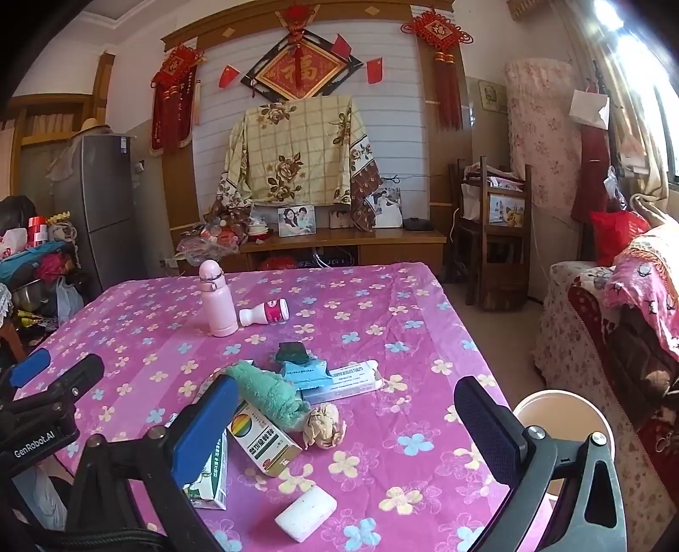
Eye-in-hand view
Prompt: Need depth of the green towel at pixel x=267, y=391 from the camera.
Response: Roughly 285mm from the viewpoint.

Prompt: Estimate how far the white block at pixel x=305, y=512 lies from the green towel at pixel x=267, y=391 in the physical scene.
Response: Around 149mm, point to point.

Prompt: What distance is the pink flask at pixel x=216, y=302 from the camera at?
Response: The pink flask at pixel x=216, y=302 sits about 500mm away.

Prompt: how far is the spot at pixel x=260, y=141 from the rainbow box at pixel x=262, y=442 in real life
Response: Around 1753mm, point to point.

Prompt: Give me the depth of the brown paper ball at pixel x=324, y=425.
Response: The brown paper ball at pixel x=324, y=425 sits about 277mm away.

Prompt: The rainbow box at pixel x=262, y=442 farther than the white block at pixel x=305, y=512 by?
Response: 84mm.

Prompt: What distance separates the spot at pixel x=481, y=181 from the camera?
Response: About 1205mm.

Prompt: Determine whether the spot at pixel x=260, y=141 is located at a distance greater than 3000mm from the camera.
Response: Nope.

